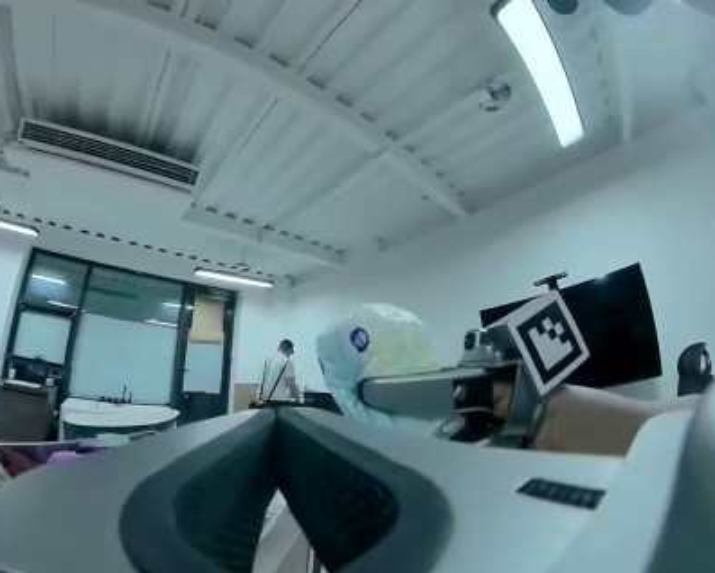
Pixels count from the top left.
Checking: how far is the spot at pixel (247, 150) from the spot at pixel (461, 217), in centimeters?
The distance is about 296.9 cm.
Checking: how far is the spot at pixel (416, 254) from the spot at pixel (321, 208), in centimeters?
The distance is about 161.7 cm.
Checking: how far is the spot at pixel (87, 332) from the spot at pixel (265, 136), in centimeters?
The distance is about 486.2 cm.
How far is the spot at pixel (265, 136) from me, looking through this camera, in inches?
Its depth is about 86.4 in.
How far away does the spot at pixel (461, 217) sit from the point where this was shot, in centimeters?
Maybe 382.6 cm.
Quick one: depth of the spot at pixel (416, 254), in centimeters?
I'd estimate 417.8 cm.
